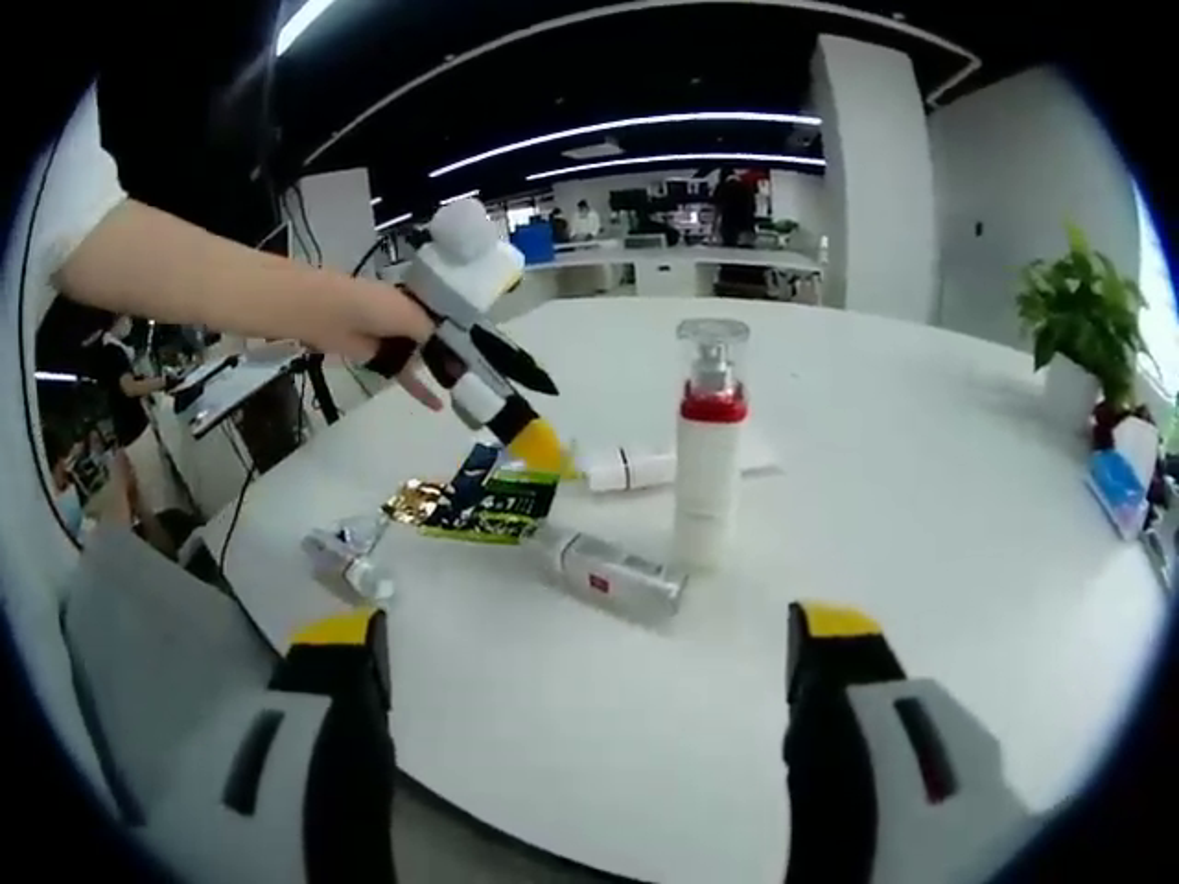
<question>How wide is the bottle at (713, 406) where the fingers would close on it, in centimetres?</question>
<answer>3.5 centimetres</answer>
<question>Camera-to-bottle at (713, 406) range, in centimetres?</question>
<answer>19.5 centimetres</answer>
